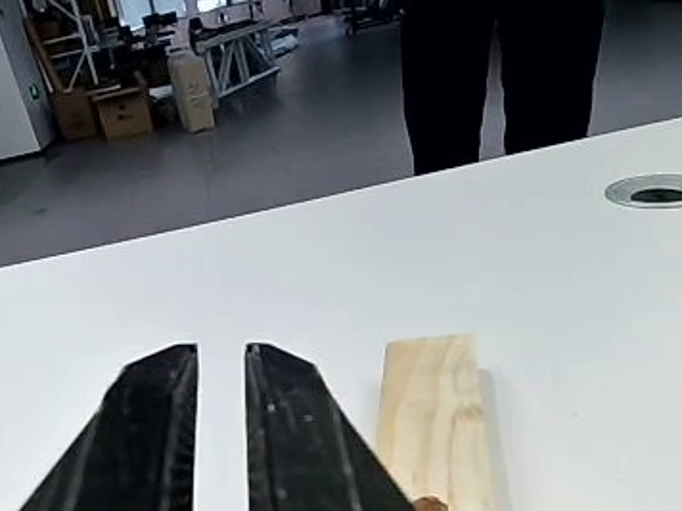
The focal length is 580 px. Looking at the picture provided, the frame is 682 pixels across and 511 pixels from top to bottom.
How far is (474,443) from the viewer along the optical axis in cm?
19.2

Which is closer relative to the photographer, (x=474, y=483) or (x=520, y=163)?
(x=474, y=483)

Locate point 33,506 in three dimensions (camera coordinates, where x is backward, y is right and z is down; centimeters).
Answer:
(-5.5, -3.3, 2.7)

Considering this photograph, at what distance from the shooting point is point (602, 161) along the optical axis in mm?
489

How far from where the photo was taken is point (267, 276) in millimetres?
384

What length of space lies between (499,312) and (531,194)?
169 mm

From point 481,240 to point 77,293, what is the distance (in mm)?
280

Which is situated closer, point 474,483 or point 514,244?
point 474,483

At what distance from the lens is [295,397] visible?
0.241 ft

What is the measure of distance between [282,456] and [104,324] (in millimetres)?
322

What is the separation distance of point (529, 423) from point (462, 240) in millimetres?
185

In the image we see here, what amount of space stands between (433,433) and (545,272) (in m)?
0.173

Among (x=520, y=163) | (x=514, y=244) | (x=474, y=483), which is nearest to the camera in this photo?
(x=474, y=483)

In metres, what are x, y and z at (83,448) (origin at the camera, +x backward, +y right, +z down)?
(-0.061, -0.029, 0.022)

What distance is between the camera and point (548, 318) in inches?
11.77

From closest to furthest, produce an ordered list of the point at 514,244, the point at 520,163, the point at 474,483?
1. the point at 474,483
2. the point at 514,244
3. the point at 520,163

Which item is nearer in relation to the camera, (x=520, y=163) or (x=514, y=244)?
(x=514, y=244)

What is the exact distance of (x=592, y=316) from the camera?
0.967ft

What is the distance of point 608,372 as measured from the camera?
255 mm

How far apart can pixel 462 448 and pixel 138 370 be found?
13.9cm

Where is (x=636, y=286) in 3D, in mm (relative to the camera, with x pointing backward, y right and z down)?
(-318, 142, 17)

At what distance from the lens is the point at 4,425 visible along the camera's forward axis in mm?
261

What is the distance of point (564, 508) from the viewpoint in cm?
19.2
